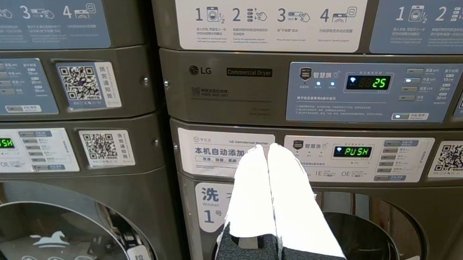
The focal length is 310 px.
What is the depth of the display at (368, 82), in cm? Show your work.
True size ≈ 6.9 cm
Edges: (347, 82), (389, 83)
Size in pixels = √((389 - 347)² + (83 - 82)²) = 42 px
Distance from the camera = focal length · true size / size in pixels = 310 · 6.9 / 42 = 50.9 cm
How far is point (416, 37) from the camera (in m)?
0.46
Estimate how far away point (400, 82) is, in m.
0.50
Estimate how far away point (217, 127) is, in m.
0.57
